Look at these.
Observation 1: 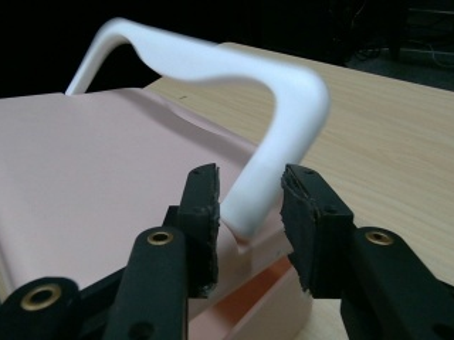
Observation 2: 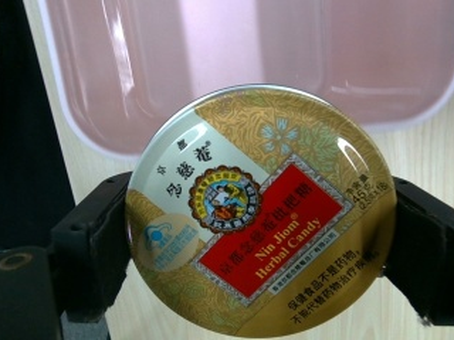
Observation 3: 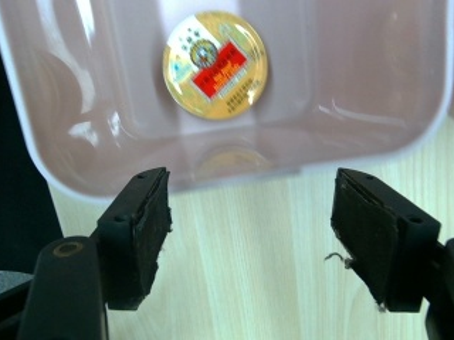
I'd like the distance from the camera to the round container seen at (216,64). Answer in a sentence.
From the lens, the round container seen at (216,64) is about 20.2 cm away.
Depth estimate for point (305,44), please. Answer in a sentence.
Point (305,44) sits 23.1 cm from the camera.
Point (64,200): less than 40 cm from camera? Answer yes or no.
yes
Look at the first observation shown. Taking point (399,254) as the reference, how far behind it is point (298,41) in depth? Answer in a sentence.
With point (399,254) set to zero depth, point (298,41) sits at 146.7 cm.
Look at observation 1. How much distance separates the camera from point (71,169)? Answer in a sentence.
Along the camera's viewing axis, point (71,169) is 16.9 cm out.
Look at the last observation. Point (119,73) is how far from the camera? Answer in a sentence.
The camera depth at point (119,73) is 22.2 cm.
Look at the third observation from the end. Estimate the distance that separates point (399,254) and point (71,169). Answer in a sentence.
From point (399,254) to point (71,169) it is 16.2 cm.
